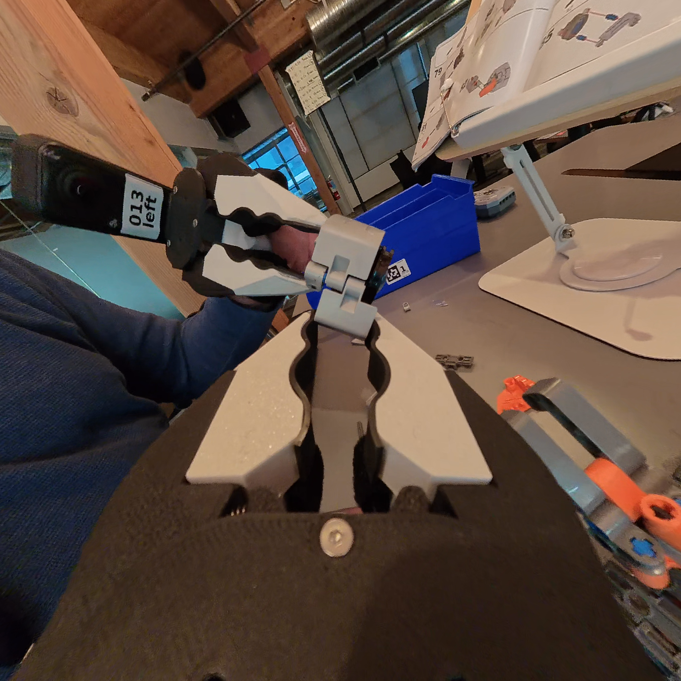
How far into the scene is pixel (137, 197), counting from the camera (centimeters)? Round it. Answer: 20 centimeters
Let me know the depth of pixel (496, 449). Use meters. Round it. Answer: 0.07 meters
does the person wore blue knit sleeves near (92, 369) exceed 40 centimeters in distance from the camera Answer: no
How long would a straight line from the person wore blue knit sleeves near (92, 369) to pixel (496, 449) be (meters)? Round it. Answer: 0.36 meters
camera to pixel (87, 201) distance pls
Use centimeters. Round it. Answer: 18 centimeters
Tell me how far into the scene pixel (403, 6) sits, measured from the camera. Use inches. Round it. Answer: 157 inches
